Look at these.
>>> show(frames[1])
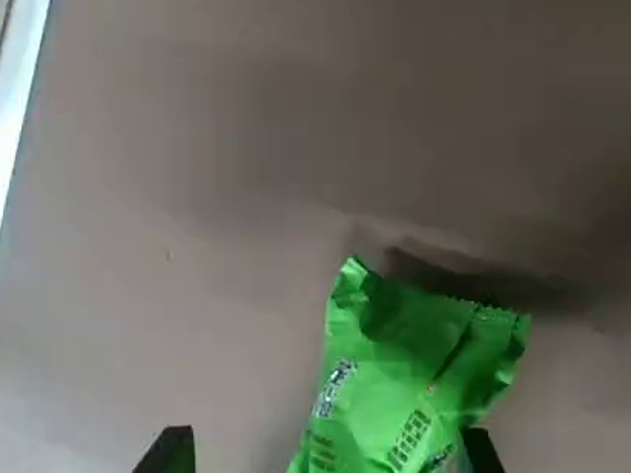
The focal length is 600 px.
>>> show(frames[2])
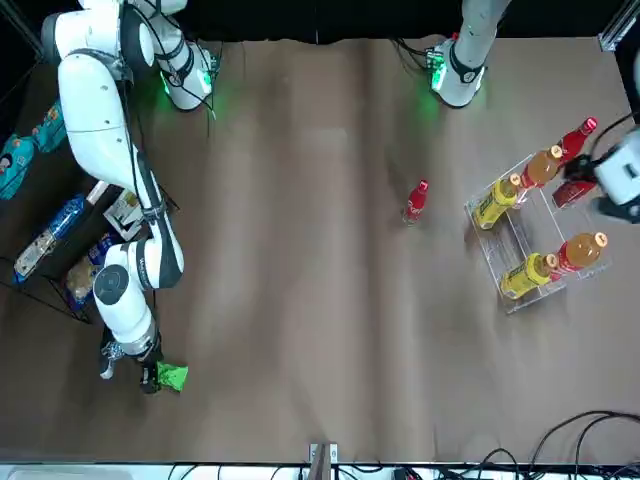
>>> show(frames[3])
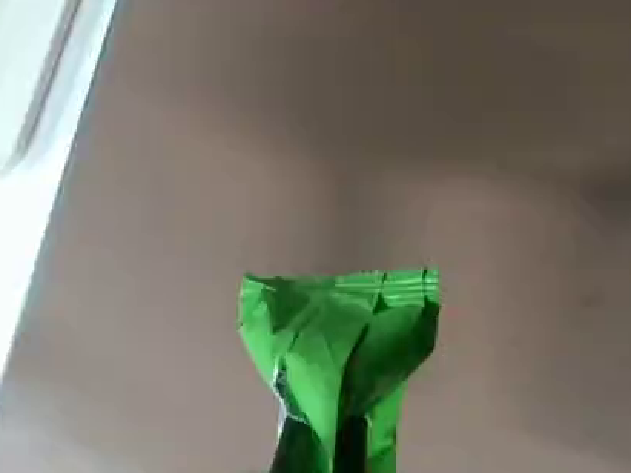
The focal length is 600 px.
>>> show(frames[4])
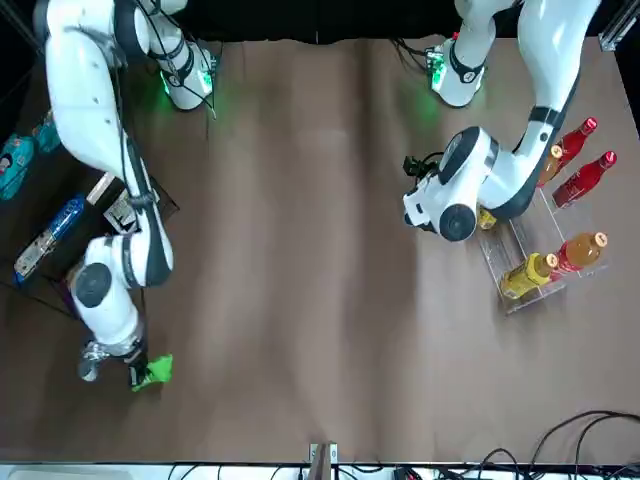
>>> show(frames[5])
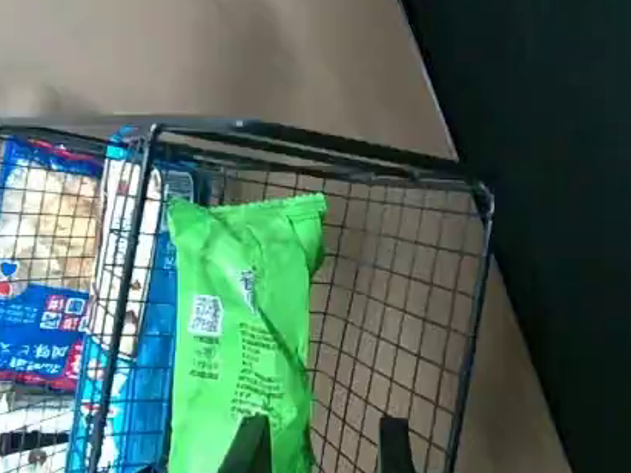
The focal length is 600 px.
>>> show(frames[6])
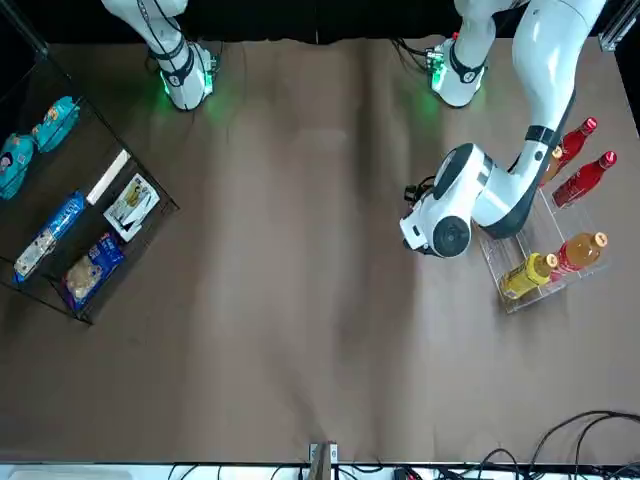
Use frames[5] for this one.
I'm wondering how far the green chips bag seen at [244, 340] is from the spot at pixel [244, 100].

~45.0 cm

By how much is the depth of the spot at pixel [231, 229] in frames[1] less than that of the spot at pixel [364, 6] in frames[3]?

5.5 cm

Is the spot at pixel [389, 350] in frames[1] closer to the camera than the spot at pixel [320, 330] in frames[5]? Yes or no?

Yes

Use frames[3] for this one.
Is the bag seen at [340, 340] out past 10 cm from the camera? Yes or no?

Yes

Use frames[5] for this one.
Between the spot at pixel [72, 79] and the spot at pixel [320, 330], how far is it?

~34.7 cm

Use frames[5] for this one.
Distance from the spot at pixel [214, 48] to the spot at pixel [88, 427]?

~36.2 cm

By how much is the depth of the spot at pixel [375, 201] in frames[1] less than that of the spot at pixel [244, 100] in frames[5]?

39.4 cm

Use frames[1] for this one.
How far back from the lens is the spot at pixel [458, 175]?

~18.8 cm

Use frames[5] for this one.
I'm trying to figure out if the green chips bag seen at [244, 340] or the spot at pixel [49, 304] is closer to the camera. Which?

The green chips bag seen at [244, 340]

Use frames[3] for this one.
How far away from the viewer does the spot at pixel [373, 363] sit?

~13.6 cm

